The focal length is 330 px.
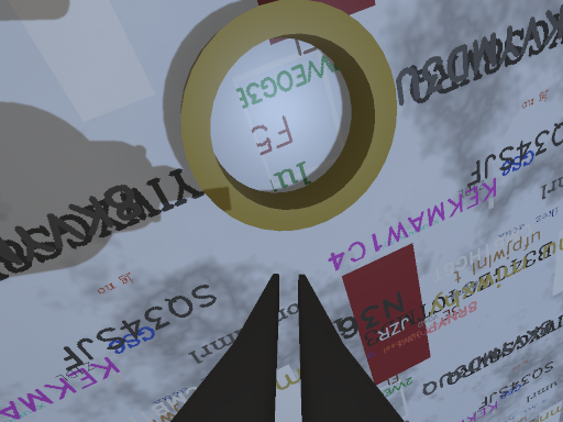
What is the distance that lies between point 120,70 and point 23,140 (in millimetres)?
50

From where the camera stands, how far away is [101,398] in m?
0.20

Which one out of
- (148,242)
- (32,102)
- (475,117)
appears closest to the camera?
(32,102)

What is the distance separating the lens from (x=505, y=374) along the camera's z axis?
33.0cm

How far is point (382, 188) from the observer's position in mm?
199

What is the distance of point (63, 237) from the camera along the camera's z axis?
6.26 inches

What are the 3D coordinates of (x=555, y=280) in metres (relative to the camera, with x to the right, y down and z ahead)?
(0.241, 0.061, 0.289)

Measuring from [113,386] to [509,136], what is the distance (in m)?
0.29

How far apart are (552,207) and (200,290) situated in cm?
26.4

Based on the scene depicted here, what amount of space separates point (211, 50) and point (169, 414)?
0.23 meters

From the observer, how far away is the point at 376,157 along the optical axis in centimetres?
16.1

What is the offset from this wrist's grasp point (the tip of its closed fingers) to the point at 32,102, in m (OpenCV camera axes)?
(-0.104, -0.068, 0.031)

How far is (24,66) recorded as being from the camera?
5.08 inches

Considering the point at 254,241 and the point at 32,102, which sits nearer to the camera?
the point at 32,102

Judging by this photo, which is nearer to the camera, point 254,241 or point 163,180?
point 163,180

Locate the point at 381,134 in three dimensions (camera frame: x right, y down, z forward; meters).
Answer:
(0.048, -0.037, 0.157)

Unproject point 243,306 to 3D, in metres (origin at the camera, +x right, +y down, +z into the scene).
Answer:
(-0.024, 0.060, 0.205)

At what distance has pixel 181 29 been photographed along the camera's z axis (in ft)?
0.45

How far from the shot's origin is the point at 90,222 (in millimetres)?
160

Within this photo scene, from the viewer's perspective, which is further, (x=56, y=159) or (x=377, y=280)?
(x=377, y=280)

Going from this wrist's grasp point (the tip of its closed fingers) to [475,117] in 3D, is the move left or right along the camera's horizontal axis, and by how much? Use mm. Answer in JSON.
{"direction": "right", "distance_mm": 114}

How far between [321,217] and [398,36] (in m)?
0.10

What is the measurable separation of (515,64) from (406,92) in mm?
71

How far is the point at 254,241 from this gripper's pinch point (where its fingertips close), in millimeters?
87

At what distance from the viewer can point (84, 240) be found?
0.16m

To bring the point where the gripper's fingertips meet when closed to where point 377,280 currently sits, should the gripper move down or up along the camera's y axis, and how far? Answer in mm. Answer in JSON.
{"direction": "down", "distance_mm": 25}

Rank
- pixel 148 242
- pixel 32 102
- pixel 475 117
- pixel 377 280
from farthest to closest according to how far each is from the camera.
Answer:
pixel 377 280 > pixel 475 117 > pixel 148 242 > pixel 32 102
